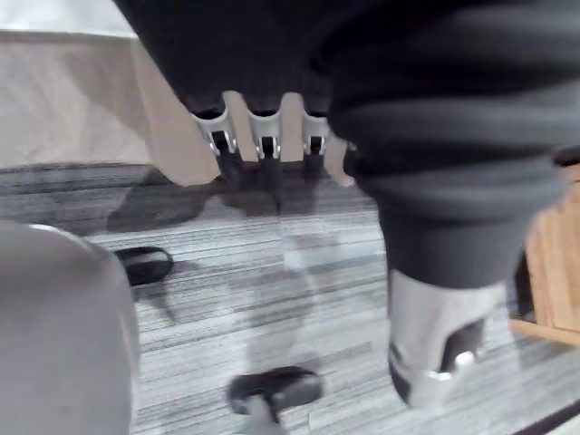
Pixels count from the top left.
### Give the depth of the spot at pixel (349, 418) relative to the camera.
638 mm

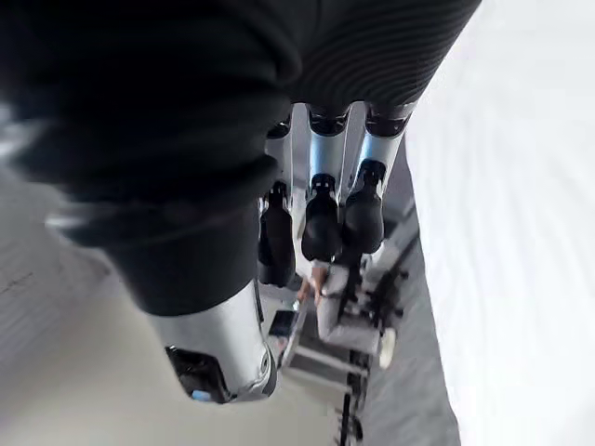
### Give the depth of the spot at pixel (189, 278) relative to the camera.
65 mm

